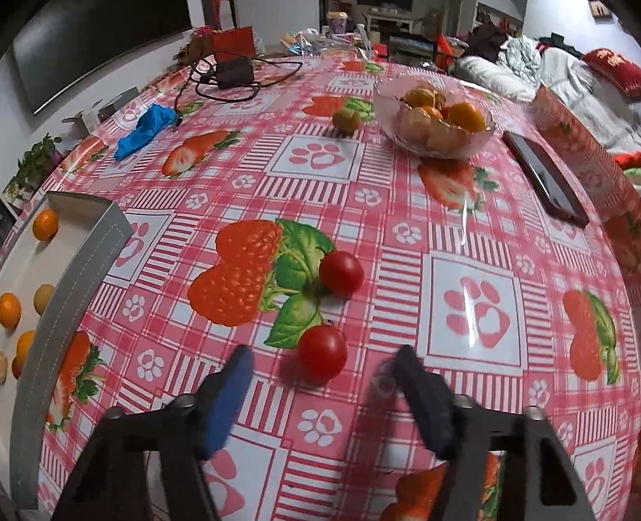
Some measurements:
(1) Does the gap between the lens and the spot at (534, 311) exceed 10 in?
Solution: No.
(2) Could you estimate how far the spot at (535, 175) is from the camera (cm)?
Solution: 20.3
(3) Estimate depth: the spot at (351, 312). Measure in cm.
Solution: 13.2
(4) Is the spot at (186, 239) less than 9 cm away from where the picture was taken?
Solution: No.
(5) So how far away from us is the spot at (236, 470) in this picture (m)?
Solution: 0.086
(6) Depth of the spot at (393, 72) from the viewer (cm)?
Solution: 39.8
